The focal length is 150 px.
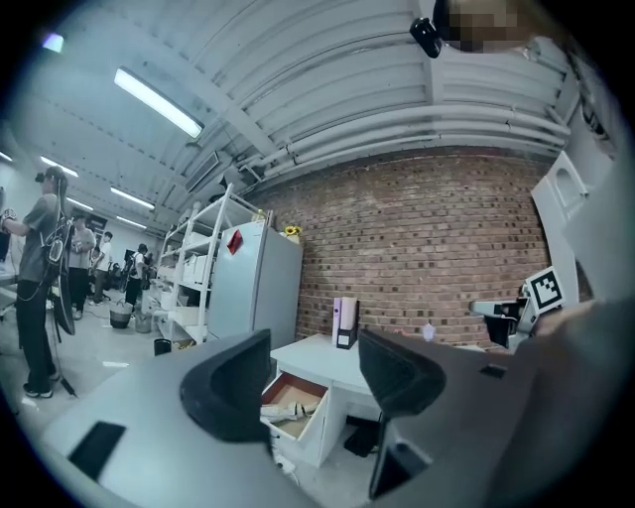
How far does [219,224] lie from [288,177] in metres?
1.251

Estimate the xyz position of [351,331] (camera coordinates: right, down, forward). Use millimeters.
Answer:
(224, 516, 916)

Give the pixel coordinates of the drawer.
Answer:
(309, 429)

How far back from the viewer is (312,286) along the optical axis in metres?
1.387

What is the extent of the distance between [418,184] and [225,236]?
5.782ft

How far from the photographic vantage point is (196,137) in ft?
4.085

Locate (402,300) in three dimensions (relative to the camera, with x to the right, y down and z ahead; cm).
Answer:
(62.9, 34.4, 100.7)

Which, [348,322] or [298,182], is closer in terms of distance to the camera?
[348,322]

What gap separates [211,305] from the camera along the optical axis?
3.407ft

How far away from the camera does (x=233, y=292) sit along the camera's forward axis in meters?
0.940

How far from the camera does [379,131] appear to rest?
1145mm

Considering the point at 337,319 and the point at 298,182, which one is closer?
the point at 337,319

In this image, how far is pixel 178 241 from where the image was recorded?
106.64 inches

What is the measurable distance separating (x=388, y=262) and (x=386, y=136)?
121.4 centimetres

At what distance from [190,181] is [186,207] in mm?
2006

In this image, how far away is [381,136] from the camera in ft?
3.846

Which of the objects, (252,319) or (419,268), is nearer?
(252,319)

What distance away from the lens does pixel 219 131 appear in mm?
1504
